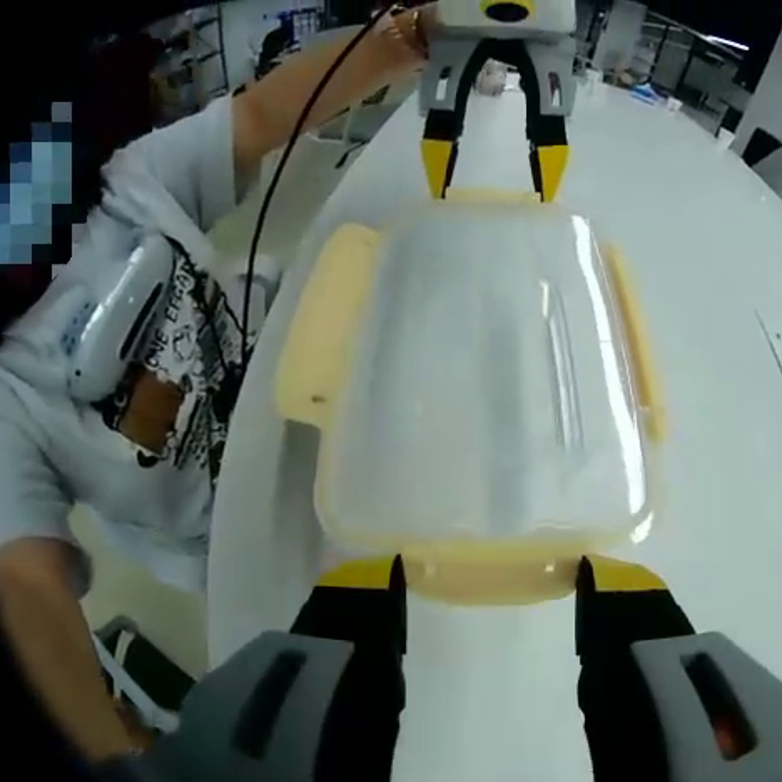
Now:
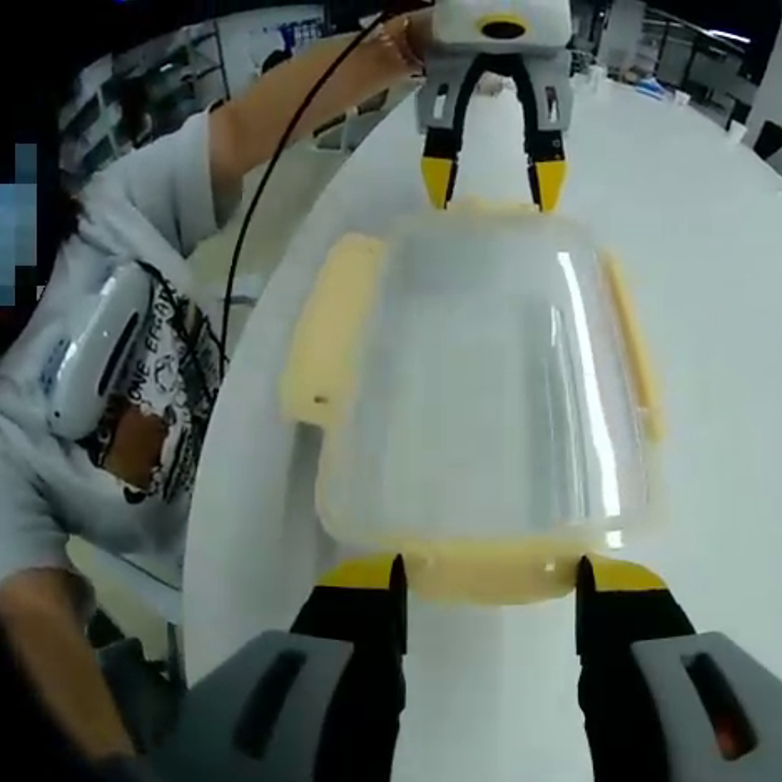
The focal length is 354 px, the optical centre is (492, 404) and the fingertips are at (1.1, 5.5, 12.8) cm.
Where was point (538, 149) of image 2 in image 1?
[541, 134]
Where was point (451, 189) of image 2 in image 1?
[450, 175]
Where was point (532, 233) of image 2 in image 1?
[532, 221]
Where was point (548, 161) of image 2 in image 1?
[551, 145]
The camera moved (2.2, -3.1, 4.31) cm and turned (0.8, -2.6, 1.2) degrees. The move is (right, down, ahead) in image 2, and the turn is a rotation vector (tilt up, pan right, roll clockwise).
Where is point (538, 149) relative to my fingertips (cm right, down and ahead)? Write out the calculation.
In image 1: (541, 134)
Lens distortion: too large to triangulate
Estimated depth ≈ 18.1 cm
Right of the camera ≈ 2.9 cm
Down from the camera ≈ -16.3 cm
From the fingertips = (right, down, depth) - fingertips = (2.9, -16.3, 18.1) - (1.1, 5.5, 12.8) = (1.8, -21.8, 5.3) cm
Would closing now pinch that exact spot? no
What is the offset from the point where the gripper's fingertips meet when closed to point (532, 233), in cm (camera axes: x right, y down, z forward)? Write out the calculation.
In image 1: (532, 221)
Lens distortion: too large to triangulate
Estimated depth ≈ 21.5 cm
Right of the camera ≈ 2.6 cm
Down from the camera ≈ -11.5 cm
From the fingertips = (right, down, depth) - fingertips = (2.6, -11.5, 21.5) - (1.1, 5.5, 12.8) = (1.5, -17.0, 8.7) cm
Would closing now pinch that exact spot? no
